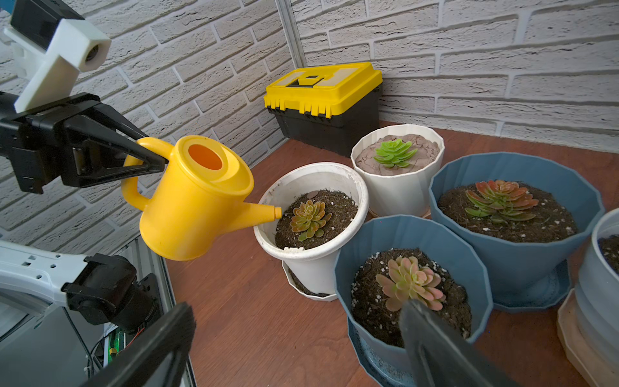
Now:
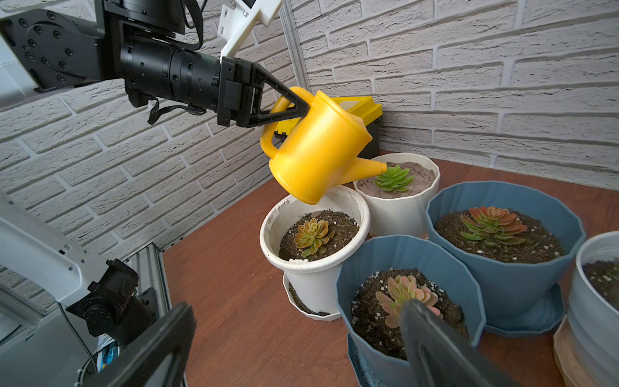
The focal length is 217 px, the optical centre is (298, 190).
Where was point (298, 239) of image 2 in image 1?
[294, 223]
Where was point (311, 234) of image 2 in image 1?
[307, 217]
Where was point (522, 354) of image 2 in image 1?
[524, 329]
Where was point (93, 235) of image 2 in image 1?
[88, 224]
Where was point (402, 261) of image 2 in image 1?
[403, 241]
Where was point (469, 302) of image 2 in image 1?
[474, 284]
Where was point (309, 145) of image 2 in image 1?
moved
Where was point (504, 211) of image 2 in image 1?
[513, 185]
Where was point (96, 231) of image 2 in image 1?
[90, 219]
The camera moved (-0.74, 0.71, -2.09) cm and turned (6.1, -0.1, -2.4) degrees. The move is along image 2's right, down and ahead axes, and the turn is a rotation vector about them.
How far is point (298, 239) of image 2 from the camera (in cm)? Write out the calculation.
Same point in image 1: (294, 223)
Lens distortion: small
Corrected for the turn = (294, 223) rotated by (-6.1, 0.1, 2.4) degrees = (292, 247)
Shift in y = 247 − 239 = 8 px, too small to triangulate
Estimated depth ≈ 35.8 cm
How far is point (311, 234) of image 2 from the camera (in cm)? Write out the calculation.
Same point in image 1: (307, 217)
Lens distortion: small
Corrected for the turn = (307, 217) rotated by (-6.1, 0.1, 2.4) degrees = (306, 241)
Shift in y = 241 − 234 = 7 px, too small to triangulate
Estimated depth ≈ 34.2 cm
